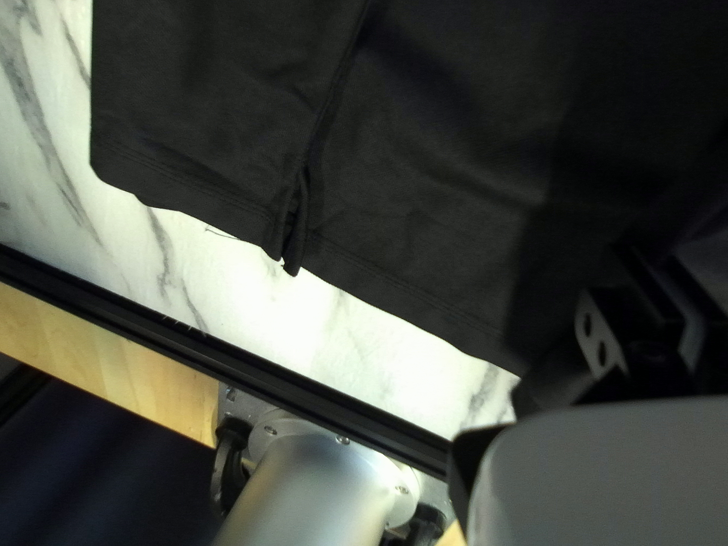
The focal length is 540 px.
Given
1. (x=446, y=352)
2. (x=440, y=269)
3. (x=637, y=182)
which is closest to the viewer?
(x=637, y=182)

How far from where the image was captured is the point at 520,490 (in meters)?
0.07

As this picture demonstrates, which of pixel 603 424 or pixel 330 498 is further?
pixel 330 498

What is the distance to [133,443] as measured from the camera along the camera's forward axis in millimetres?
693

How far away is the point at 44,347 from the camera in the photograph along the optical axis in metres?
0.46

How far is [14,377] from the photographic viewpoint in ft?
2.31

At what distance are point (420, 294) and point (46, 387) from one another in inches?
25.32

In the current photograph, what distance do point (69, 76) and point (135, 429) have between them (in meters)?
0.55

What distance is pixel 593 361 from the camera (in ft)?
0.44

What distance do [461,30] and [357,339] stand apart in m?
0.17

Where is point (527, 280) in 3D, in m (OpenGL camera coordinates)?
(0.069, -0.003, -0.228)

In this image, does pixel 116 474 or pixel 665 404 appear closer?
pixel 665 404

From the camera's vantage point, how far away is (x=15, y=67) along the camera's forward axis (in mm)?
271

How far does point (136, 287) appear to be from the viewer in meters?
0.34

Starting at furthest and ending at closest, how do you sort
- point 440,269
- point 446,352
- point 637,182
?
point 446,352 → point 440,269 → point 637,182

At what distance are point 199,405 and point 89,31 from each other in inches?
10.68

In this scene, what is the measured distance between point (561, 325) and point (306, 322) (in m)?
0.14

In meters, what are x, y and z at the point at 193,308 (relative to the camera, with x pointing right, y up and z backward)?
(-0.100, -0.021, -0.337)

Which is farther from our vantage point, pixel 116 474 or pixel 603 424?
pixel 116 474

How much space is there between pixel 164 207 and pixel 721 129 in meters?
0.24

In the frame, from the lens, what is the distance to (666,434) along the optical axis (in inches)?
2.89

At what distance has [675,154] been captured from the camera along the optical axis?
0.17 meters

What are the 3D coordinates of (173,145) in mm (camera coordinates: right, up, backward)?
(-83, 55, -251)
